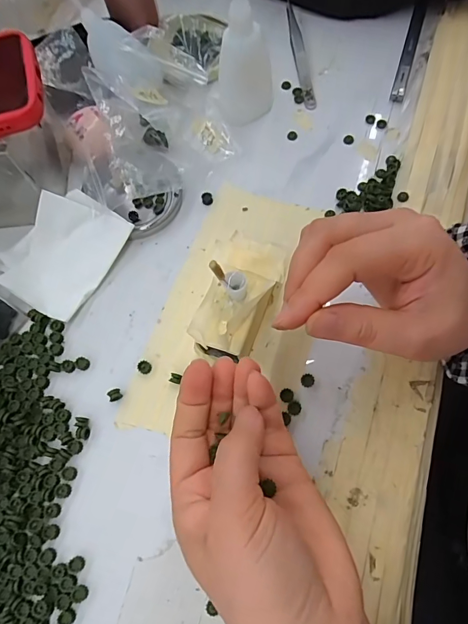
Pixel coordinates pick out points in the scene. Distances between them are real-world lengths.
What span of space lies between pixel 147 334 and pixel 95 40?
26.2cm

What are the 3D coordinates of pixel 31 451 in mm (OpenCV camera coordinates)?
(-129, 91, 250)

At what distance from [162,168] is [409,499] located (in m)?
0.301

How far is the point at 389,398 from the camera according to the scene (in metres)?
0.246

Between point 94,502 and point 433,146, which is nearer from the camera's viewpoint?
point 94,502

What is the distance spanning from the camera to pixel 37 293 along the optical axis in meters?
0.296

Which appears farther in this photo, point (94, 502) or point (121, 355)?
point (121, 355)

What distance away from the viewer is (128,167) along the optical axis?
0.317 meters

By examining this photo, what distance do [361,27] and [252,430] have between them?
40.0 cm

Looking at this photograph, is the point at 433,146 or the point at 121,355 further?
the point at 433,146

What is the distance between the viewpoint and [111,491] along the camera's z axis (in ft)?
0.798

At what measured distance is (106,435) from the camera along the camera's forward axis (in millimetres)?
256

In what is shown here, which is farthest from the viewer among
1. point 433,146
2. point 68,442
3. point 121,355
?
point 433,146

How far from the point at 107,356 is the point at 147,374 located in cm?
3.3

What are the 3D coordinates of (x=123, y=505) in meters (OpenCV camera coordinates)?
(-0.069, 0.123, 0.239)

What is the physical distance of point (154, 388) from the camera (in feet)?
0.875

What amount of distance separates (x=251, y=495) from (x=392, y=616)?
131 millimetres

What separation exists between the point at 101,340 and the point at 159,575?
0.516ft

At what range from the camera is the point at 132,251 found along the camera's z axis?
313 mm

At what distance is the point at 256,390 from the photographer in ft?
0.628

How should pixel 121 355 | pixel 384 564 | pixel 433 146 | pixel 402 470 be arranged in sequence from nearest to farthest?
pixel 384 564 → pixel 402 470 → pixel 121 355 → pixel 433 146

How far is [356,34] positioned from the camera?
0.388 m

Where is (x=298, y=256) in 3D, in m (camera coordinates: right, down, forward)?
(0.032, -0.026, 0.191)
